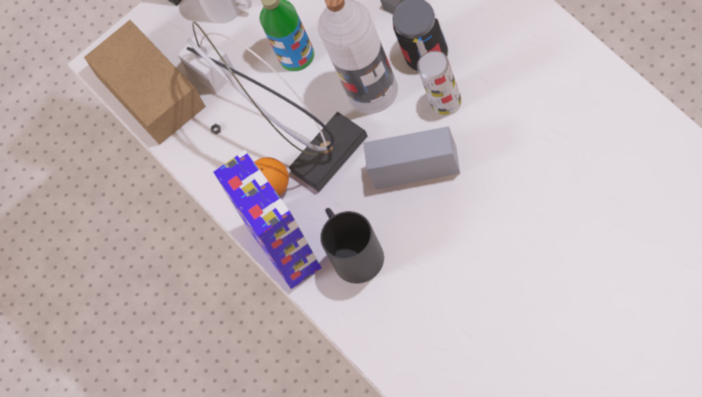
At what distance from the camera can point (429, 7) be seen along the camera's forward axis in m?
3.448

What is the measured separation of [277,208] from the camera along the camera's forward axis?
3.245 meters

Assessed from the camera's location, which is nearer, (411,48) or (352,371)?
(411,48)

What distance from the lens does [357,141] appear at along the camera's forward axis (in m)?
3.494

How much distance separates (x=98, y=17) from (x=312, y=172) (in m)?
1.432

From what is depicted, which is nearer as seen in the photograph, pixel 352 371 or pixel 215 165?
pixel 215 165

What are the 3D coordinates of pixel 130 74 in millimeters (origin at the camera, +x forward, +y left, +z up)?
(3582, 380, 213)

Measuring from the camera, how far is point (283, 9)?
346.3 cm

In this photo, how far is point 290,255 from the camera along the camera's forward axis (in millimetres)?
3338

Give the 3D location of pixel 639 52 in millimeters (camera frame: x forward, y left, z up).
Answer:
(4434, -615, 311)

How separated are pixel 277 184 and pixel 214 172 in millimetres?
186

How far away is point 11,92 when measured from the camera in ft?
15.509

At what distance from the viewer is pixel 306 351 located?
4.300 meters

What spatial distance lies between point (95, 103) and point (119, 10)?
24.2cm

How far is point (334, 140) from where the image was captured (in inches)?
135.08

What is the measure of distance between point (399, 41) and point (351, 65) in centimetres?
13.2

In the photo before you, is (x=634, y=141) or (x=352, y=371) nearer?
(x=634, y=141)

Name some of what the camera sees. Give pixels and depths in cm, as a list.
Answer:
- mug [352,246]: 343.0 cm
